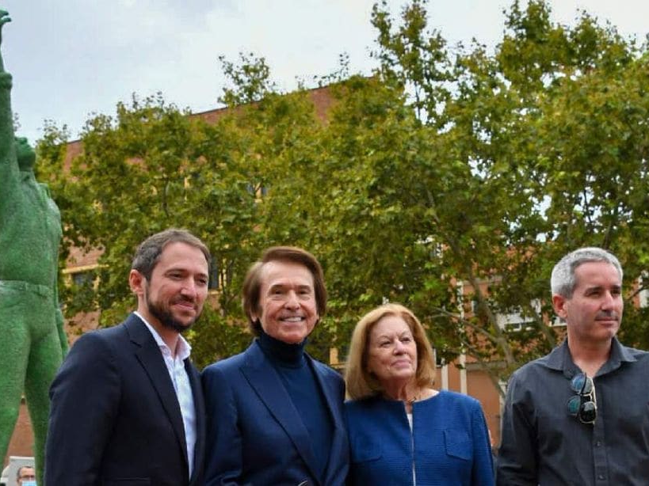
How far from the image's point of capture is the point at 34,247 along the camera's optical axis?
8.35m

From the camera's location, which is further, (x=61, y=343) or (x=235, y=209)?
(x=235, y=209)

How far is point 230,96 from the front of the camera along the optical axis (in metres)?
31.8

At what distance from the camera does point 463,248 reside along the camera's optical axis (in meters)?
21.2

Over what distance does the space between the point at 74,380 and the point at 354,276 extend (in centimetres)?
1723

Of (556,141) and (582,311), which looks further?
(556,141)

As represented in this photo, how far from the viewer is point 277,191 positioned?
85.4 ft

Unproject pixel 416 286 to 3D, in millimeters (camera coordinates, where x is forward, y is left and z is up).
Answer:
(21529, -1648, -789)

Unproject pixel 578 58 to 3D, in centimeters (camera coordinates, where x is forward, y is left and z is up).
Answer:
(2646, -561, 408)

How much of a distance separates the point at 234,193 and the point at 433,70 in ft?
15.9

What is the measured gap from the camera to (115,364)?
4.22 m

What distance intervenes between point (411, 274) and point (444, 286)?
631 mm

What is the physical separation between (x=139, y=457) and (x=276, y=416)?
0.66 m

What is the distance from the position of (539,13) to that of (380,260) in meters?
9.07

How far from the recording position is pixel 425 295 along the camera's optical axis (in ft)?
69.3

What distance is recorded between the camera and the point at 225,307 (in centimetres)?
2525

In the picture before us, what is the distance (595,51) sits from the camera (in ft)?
86.2

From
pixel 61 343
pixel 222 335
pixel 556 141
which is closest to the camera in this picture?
pixel 61 343

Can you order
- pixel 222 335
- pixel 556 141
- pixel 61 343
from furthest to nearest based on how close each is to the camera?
pixel 222 335, pixel 556 141, pixel 61 343

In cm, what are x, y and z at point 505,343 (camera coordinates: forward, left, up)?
(2145, -323, -179)

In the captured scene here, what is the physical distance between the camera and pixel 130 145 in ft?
90.6

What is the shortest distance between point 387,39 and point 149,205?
648 cm

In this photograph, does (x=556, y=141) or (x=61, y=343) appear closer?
(x=61, y=343)
